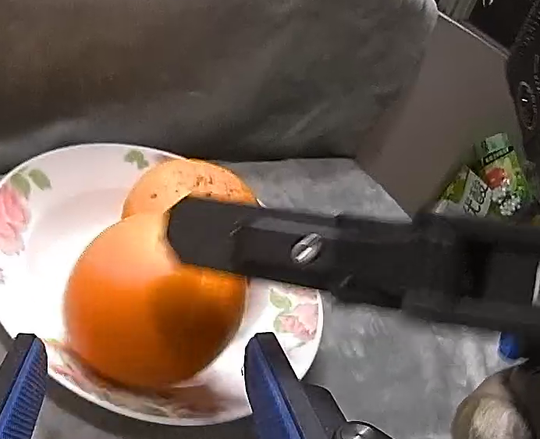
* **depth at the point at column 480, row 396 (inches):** 5
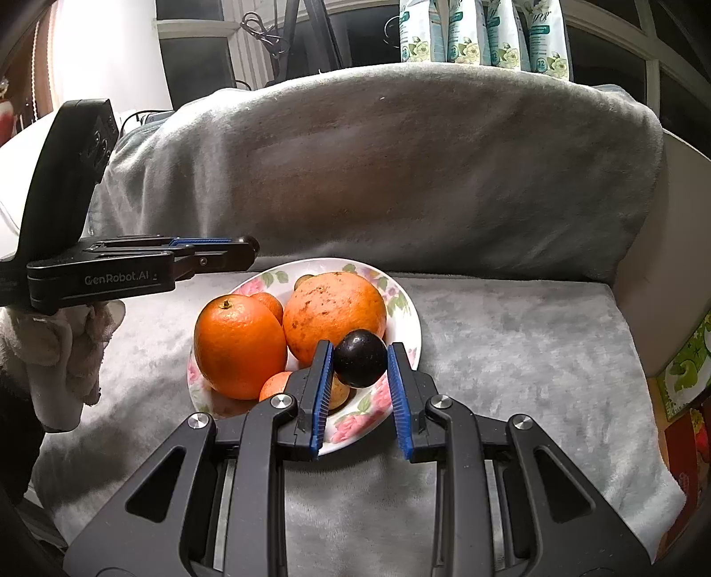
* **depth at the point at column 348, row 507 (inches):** 5
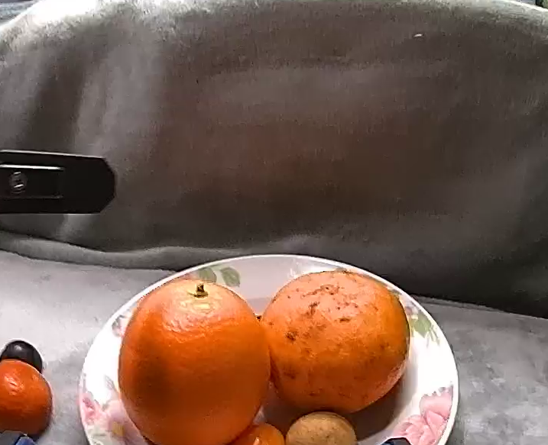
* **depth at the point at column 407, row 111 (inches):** 10
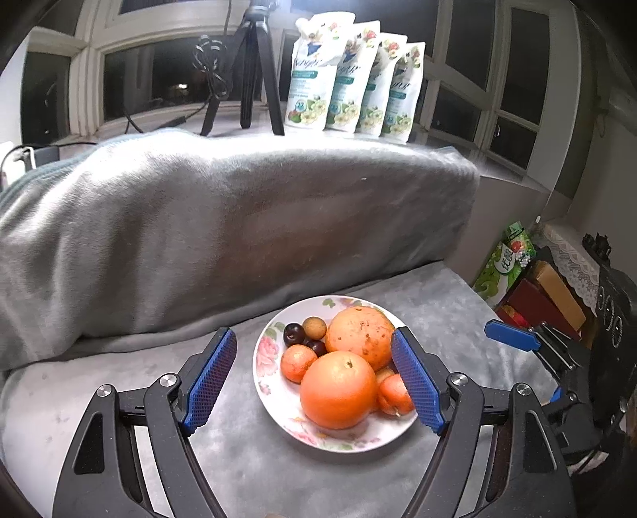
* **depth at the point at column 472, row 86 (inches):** 40
